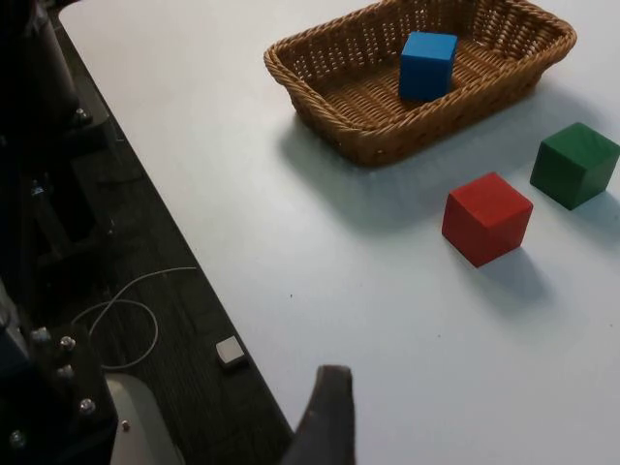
From the viewpoint of someone looking back toward the camera, is the red cube located at <487, 213> on their left or right?
Answer: left
If the photo were flipped upside down, which of the blue cube located at <427, 57> or the red cube located at <487, 213> would end up nearer the bottom edge?
Answer: the blue cube
Would a gripper entering from the right border of the photo reach the red cube located at <487, 213> sooner than one entering from the left border?
Answer: yes
